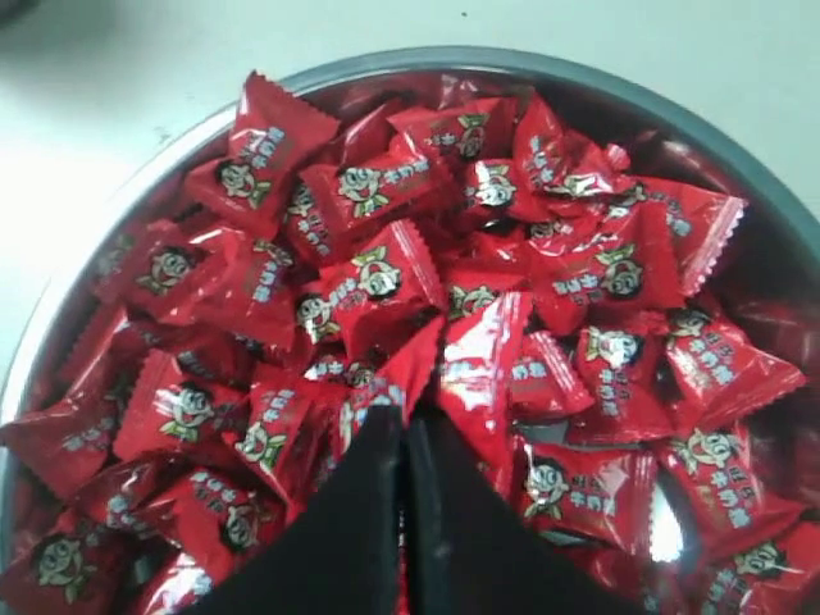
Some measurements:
[request] For my lab report, what is the width of the red candy at (593, 493)? Use a full sentence.
[reply] The estimated width of the red candy at (593, 493) is 0.9 inches.
[request] Tell me the distance from the viewpoint to the red candy at (593, 493). Use a full sentence.
[reply] The distance between the lens and the red candy at (593, 493) is 6.8 inches.
[request] Actual length of the red candy at (593, 493), please. Use a full sentence.
[reply] Based on the photo, the length of the red candy at (593, 493) is estimated at 1.4 inches.
